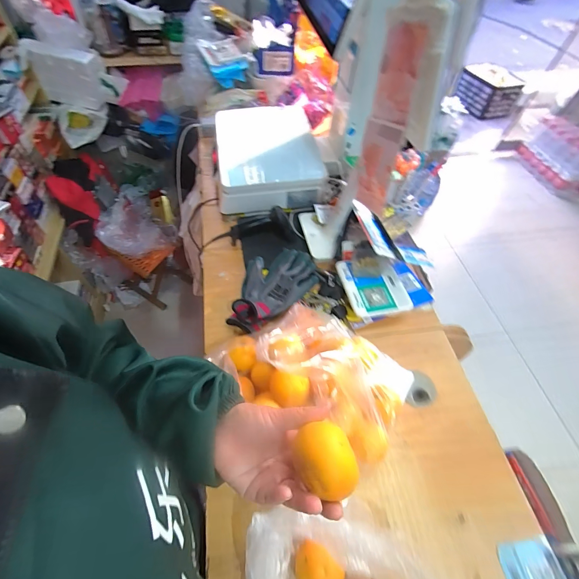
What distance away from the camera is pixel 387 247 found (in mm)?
653

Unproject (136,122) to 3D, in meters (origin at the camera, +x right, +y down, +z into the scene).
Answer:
(-0.711, -0.772, 1.420)

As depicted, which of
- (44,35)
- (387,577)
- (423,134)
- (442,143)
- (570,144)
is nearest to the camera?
(387,577)

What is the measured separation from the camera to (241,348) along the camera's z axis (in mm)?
549

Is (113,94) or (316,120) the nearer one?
(316,120)

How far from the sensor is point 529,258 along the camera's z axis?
5.966 ft

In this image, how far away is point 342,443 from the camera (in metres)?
0.283

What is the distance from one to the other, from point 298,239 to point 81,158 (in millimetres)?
1225

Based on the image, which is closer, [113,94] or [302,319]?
[302,319]

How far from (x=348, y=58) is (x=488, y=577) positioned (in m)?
0.925

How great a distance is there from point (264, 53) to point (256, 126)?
0.923ft

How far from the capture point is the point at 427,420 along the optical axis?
550mm

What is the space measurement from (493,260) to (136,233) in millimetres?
1946

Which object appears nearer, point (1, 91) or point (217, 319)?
point (217, 319)

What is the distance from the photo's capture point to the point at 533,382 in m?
1.632

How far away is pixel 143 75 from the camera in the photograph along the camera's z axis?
1410 millimetres

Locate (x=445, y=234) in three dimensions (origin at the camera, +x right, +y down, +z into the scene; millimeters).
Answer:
(985, -352, 2093)

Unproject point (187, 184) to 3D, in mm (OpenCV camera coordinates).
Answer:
(-436, -448, 1323)

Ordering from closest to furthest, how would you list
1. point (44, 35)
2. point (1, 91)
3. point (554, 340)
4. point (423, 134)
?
point (423, 134) → point (1, 91) → point (44, 35) → point (554, 340)

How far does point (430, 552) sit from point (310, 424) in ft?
1.105

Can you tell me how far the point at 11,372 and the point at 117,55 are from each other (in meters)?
1.680

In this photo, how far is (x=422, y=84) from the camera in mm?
462

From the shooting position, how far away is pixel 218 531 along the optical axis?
1.518 ft
